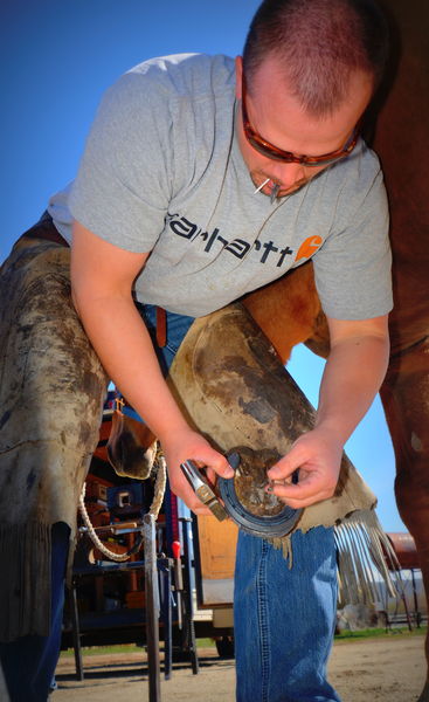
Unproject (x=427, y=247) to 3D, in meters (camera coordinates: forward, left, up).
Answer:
(1.87, -0.63, 0.30)

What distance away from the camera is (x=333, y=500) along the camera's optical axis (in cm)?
134

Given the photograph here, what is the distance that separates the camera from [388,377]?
2.21m

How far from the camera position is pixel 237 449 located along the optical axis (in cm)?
129

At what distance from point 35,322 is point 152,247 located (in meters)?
0.32

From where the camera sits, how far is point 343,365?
4.37 feet

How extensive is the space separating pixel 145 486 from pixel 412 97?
4.69 m

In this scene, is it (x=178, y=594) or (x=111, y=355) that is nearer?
(x=111, y=355)

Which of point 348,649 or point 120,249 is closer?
point 120,249

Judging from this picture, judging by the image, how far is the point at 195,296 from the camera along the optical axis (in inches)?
55.7

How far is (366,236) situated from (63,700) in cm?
298

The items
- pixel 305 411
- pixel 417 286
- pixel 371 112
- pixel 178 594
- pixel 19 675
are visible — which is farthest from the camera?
pixel 178 594

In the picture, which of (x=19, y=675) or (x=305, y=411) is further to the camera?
(x=305, y=411)

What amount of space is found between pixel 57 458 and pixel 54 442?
0.10 feet

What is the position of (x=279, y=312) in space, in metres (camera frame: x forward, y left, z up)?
(2.16, -0.22, 0.13)

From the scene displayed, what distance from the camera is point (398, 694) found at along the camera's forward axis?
2.70 m

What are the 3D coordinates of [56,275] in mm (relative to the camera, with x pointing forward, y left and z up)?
(1408, 350, 167)

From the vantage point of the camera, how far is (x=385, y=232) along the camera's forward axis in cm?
142

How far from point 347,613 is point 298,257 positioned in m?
10.4

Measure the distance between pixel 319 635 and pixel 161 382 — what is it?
0.60 metres

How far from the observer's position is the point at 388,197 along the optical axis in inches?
70.7

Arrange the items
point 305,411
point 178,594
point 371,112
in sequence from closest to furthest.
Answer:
1. point 305,411
2. point 371,112
3. point 178,594

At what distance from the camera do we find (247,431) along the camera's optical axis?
1.41 meters
